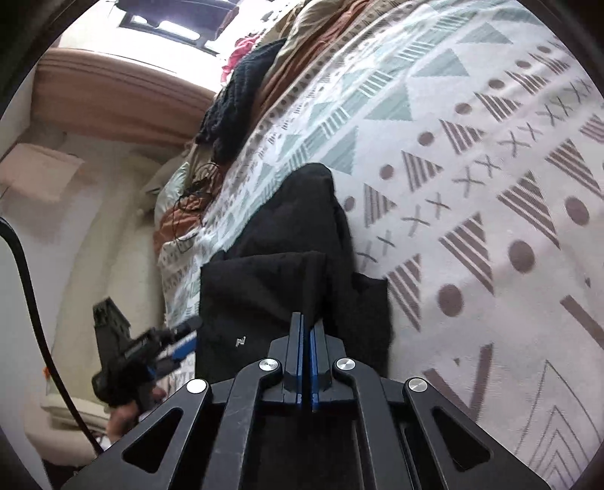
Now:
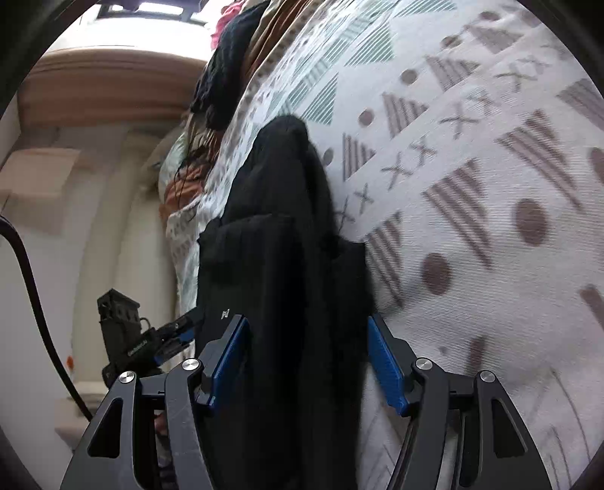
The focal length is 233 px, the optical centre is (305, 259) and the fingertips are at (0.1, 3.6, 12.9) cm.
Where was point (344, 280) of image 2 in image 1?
[369, 311]
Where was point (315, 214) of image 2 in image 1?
[343, 254]
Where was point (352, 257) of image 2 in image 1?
[376, 291]
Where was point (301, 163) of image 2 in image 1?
[332, 208]
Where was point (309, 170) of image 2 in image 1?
[337, 215]
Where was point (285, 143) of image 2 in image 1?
[317, 188]
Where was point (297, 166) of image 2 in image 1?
[329, 211]
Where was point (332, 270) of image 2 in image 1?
[361, 301]
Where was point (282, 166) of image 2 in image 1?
[316, 209]
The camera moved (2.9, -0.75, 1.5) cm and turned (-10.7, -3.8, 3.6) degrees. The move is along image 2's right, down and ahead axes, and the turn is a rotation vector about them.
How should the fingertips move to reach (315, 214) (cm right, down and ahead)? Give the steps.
In image 1: (343, 254)
Lens distortion: small
Corrected for the turn = (343, 254) rotated by (10.7, 3.8, -3.6) degrees = (358, 206)
Disparity in x = 358 - 315 = 43 px
Pixels from centre = 358 - 305 = 53 px
Depth = (focal length * move right - pixels from centre * move ahead) / disparity = (233 * 2.9 - 53 * 1.5) / 43 = (675.7 - 79.5) / 43 = 596.2 / 43 = 13.9 cm
Right of the camera = (x - centre x) * depth / focal length = (315 - 305) * 13.9 / 233 = 0.6 cm
Down from the camera = (y - centre y) * depth / focal length = (214 - 259) * 13.9 / 233 = -2.7 cm
From the fingertips = (right, down, depth) - fingertips = (0.6, -2.7, 13.9) - (0.1, 3.6, 12.9) = (0.5, -6.3, 1.0) cm
Is that point where the fingertips would close? no
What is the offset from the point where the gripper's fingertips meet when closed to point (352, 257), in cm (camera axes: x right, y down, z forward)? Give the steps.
In image 1: (376, 291)
Lens distortion: too large to triangulate
Depth ≈ 11.4 cm
Right of the camera = (x - centre x) * depth / focal length = (352 - 305) * 11.4 / 233 = 2.3 cm
Down from the camera = (y - centre y) * depth / focal length = (257 - 259) * 11.4 / 233 = -0.1 cm
From the fingertips = (right, down, depth) - fingertips = (2.3, -0.1, 11.4) - (0.1, 3.6, 12.9) = (2.2, -3.7, -1.5) cm
Is that point where the fingertips would close? no
